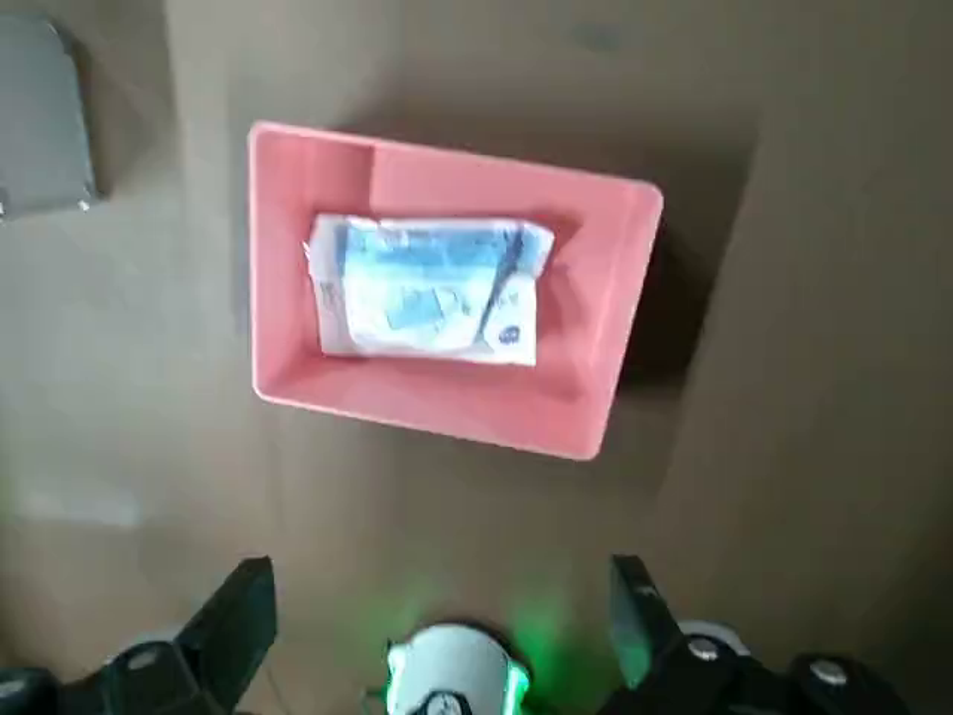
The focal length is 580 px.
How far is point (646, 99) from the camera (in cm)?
49.1
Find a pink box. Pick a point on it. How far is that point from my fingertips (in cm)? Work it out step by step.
Where the fingertips would meet: at (446, 562), depth: about 15.6 cm
Pink box: at (547, 408), depth: about 58.3 cm
Forward = object depth - fingertip depth = 58.3 - 15.6 = 42.7 cm
Right of the fingertips: about 7.8 cm
Down from the fingertips: about -0.5 cm
Straight-line distance = sqrt(forward^2 + right^2 + down^2) = sqrt(42.7^2 + 7.8^2 + (-0.5)^2) = 43.4 cm
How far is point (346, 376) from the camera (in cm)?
58.6
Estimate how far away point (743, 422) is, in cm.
59.1
